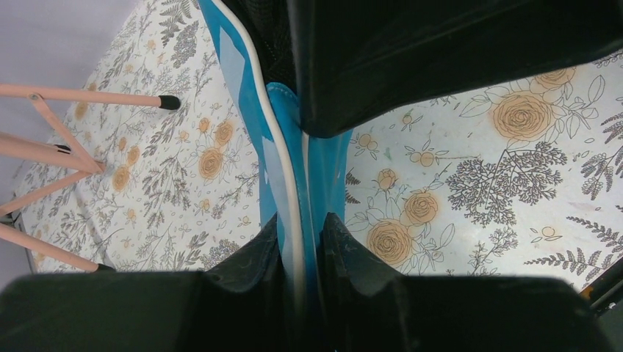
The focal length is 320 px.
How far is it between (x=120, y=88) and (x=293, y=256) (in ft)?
1.838

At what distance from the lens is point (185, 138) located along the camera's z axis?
1.384ft

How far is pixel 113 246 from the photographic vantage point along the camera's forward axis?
0.450 metres

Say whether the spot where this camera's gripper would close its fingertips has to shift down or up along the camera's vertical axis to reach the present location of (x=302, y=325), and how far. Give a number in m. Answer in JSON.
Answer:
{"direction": "down", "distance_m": 0.020}

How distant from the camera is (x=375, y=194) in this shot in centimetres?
28.9

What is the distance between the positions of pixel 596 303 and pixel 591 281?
1.4 centimetres

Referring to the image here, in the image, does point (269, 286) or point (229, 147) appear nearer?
point (269, 286)

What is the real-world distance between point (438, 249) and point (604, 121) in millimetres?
148

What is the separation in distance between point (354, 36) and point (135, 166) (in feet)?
1.574

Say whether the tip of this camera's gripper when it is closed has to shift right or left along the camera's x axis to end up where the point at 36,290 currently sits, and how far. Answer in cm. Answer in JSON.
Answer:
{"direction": "left", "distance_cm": 2.7}

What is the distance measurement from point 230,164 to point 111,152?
25.3 cm

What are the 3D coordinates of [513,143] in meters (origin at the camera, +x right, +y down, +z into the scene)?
(0.157, -0.028, 0.246)

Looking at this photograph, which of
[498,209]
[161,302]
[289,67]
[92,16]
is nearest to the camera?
[161,302]

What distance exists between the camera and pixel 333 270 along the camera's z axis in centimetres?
8.1

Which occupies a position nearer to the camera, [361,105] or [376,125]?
[361,105]

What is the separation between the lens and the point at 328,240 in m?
0.106

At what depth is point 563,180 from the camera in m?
0.227

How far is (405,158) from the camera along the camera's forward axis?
0.283 m

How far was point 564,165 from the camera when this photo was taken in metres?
0.228

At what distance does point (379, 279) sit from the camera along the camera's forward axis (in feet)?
0.240

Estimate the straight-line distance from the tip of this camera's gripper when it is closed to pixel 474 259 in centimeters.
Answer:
16.5

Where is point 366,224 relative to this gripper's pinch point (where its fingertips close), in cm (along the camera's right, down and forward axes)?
(5.1, 2.2, 13.9)

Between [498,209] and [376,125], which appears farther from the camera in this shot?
[376,125]

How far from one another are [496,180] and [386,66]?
0.216 metres

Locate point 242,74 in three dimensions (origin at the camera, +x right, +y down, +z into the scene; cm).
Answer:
(-2.6, -3.8, 11.4)

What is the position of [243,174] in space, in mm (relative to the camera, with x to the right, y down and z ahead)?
(-80, -6, 364)

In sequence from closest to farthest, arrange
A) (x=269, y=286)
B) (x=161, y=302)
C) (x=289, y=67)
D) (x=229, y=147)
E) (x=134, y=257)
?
(x=161, y=302)
(x=269, y=286)
(x=289, y=67)
(x=229, y=147)
(x=134, y=257)
